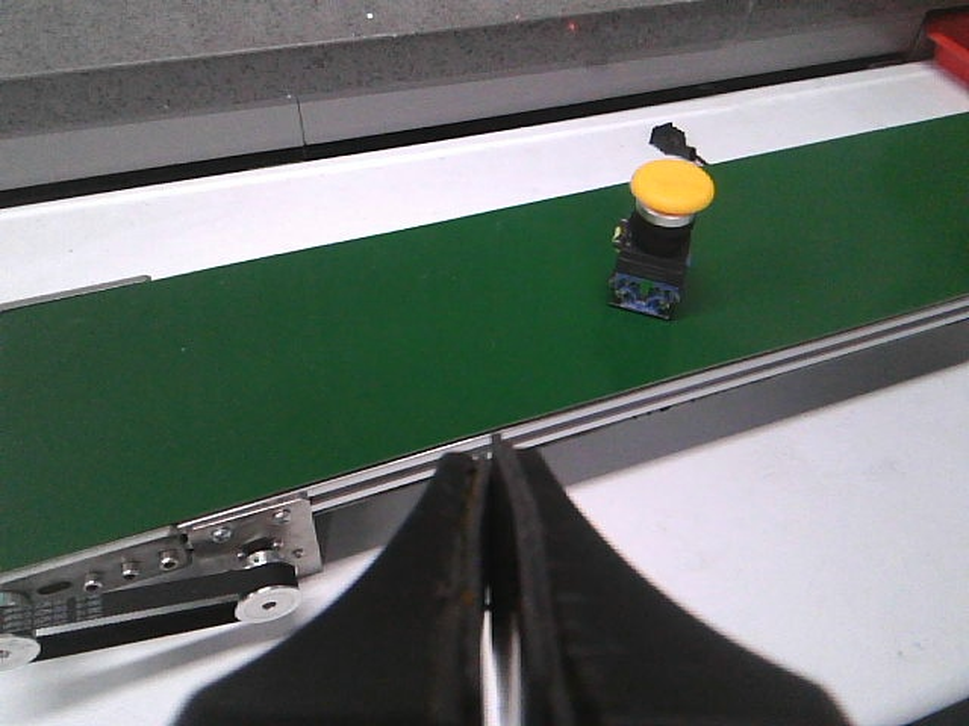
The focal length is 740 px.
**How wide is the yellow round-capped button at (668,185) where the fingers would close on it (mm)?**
roughly 37mm

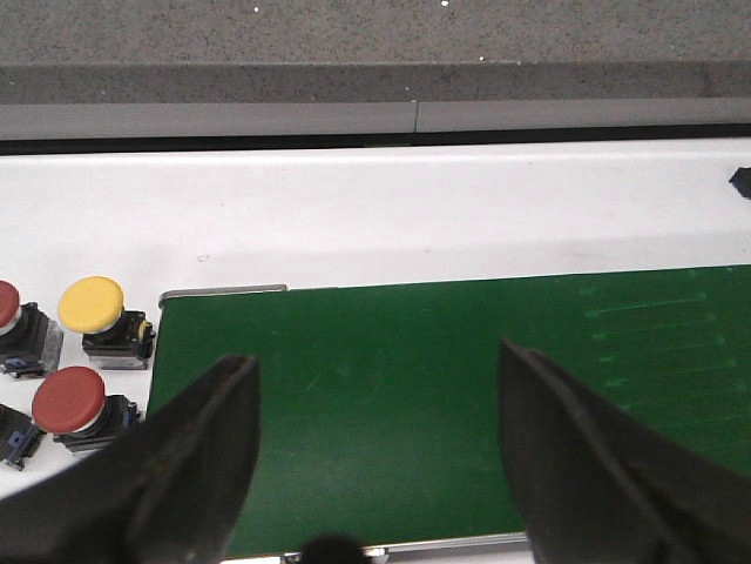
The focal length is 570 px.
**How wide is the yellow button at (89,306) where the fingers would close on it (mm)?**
roughly 37mm

